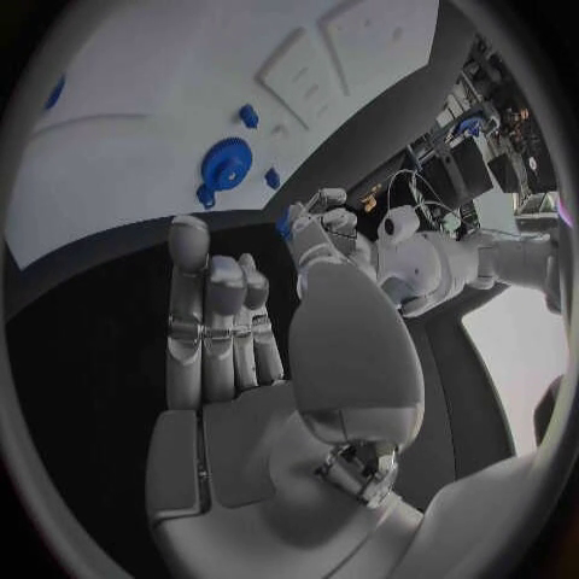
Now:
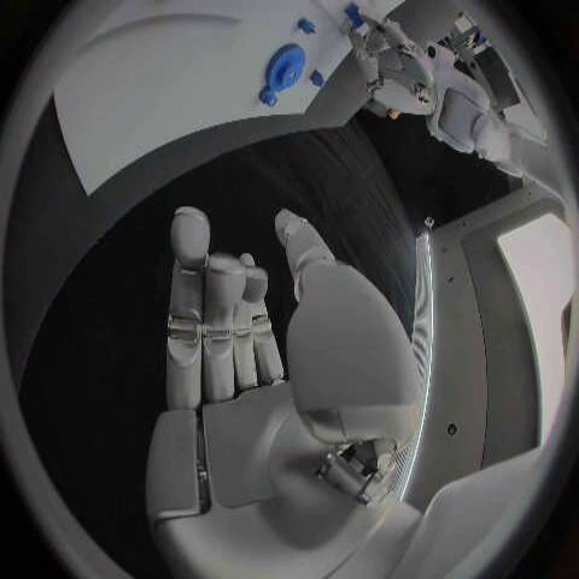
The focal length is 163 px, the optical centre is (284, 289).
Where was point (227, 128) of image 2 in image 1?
[163, 221]
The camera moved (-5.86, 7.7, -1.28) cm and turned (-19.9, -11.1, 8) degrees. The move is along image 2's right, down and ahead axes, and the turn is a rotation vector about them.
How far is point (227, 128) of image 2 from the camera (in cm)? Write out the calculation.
Match in image 1: (163, 221)
Lens distortion: too large to triangulate
Depth ≈ 18.8 cm
